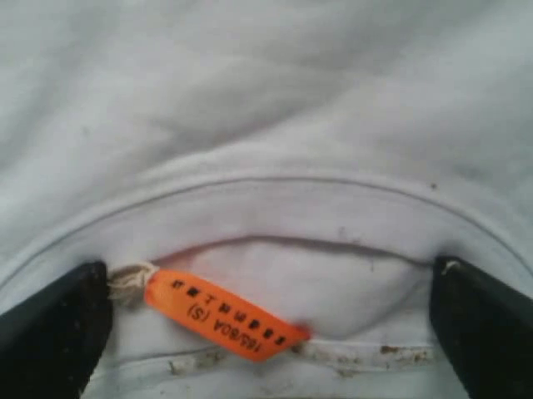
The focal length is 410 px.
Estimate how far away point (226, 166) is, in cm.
11.0
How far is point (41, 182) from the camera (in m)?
0.113
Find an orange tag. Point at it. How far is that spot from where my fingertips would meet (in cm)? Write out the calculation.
Where the fingertips would meet: at (270, 290), depth ≈ 12.0 cm
Orange tag: at (221, 314), depth ≈ 11.1 cm
Forward = object depth − fingertip depth = 11.1 − 12.0 = -0.9 cm
Right of the fingertips ≈ -1.3 cm
Down from the fingertips ≈ 0.4 cm
Distance = √(forward² + right² + down²) = √((-0.9)² + (-1.3)² + 0.4²) = 1.6 cm
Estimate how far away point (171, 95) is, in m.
0.105
